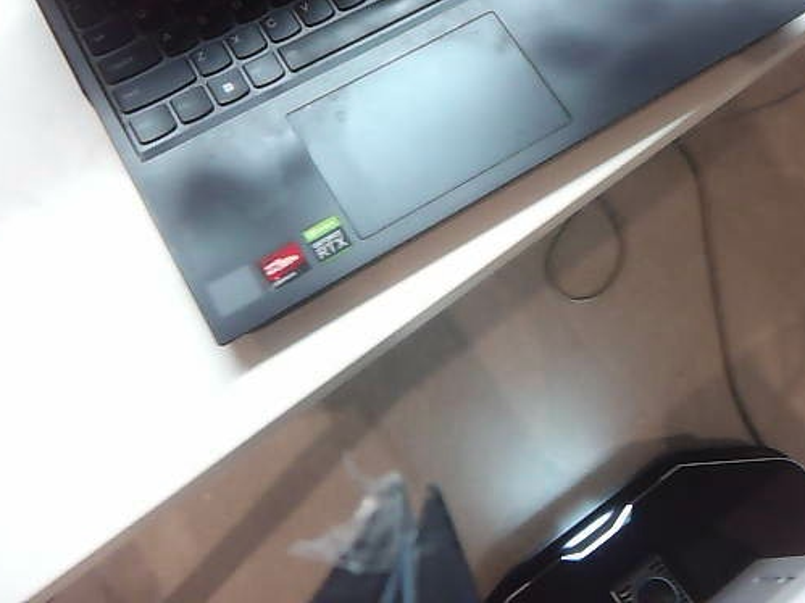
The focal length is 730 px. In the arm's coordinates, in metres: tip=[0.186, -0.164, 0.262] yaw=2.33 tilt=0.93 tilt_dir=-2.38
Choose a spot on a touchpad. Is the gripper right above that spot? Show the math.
Touchpad: at (441, 115)
Where the gripper would land: (454, 538)
Gap right in the image ≈ -0.014 m
Gap up in the image ≈ 0.192 m
Image right, in the arm's axes = (cos(yaw), sin(yaw)) = (cos(2.33), sin(2.33)) = (-0.688, 0.725)
Image up, in the arm's axes = (-sin(yaw), cos(yaw)) = (-0.725, -0.688)
Move = gap right * image right + gap up * image up = -0.014 * (-0.688, 0.725) + 0.192 * (-0.725, -0.688) = (-0.130, -0.142) m
Target = tip + move = (0.186, -0.164) + (-0.130, -0.142) = (0.056, -0.306) m
Length of the move = sqrt((-0.130)^2 + (-0.142)^2) = 0.193 m
Lined up (within 0.02 m)? 0.193 >= 0.02, so no
